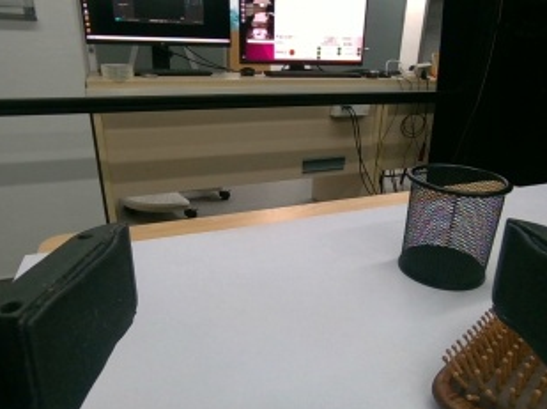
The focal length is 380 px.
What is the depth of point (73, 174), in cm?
130.8
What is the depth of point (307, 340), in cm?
28.5
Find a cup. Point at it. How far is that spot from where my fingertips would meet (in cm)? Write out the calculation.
Where the fingertips would meet: pixel (309, 234), depth ≈ 11.2 cm
Cup: pixel (455, 200), depth ≈ 32.0 cm
Forward = object depth − fingertip depth = 32.0 − 11.2 = 20.8 cm
Right of the fingertips ≈ 14.3 cm
Down from the fingertips ≈ -1.5 cm
Distance = √(forward² + right² + down²) = √(20.8² + 14.3² + (-1.5)²) = 25.3 cm
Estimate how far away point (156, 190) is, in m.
1.480
